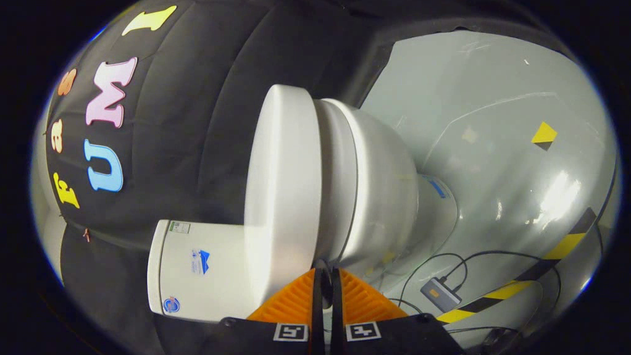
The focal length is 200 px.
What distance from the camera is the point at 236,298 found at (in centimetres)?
35.2

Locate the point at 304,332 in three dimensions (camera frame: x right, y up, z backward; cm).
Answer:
(-0.6, -7.1, -5.7)

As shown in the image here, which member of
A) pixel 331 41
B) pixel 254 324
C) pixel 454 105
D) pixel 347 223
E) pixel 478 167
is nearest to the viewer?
pixel 254 324

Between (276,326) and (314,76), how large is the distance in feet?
2.883

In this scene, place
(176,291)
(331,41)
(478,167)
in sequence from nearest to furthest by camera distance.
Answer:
(176,291), (478,167), (331,41)

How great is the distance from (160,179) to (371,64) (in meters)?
1.148

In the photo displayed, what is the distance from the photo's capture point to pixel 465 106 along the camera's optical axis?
1.332 ft

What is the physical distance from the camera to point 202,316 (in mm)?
278

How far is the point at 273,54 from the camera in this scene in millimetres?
624

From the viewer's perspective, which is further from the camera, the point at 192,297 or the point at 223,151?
the point at 223,151

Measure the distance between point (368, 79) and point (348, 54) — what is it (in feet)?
0.542

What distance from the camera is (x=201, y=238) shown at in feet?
1.498

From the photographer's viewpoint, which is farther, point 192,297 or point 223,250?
point 223,250

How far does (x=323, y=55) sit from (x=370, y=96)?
30.2 centimetres

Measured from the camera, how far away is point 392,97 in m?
0.687

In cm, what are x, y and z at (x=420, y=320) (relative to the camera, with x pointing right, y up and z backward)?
(4.4, -7.0, -5.6)

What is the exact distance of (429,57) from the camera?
51.3cm

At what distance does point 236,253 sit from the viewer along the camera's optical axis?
0.461m

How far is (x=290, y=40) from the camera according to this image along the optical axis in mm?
605

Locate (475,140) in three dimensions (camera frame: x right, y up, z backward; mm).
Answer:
(388, 112, -376)

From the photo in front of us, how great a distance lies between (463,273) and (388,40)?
1.050 metres

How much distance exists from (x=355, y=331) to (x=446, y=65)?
29.52 inches

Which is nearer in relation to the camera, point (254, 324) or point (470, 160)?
point (254, 324)
